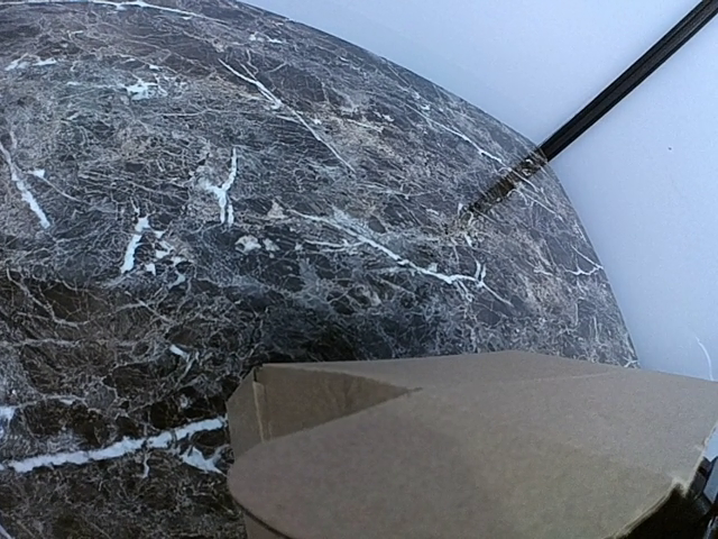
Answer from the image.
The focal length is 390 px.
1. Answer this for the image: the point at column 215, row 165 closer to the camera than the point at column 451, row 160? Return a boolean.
True
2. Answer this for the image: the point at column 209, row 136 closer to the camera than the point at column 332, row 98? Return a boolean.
True
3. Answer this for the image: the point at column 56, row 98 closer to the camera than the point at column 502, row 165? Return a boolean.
True
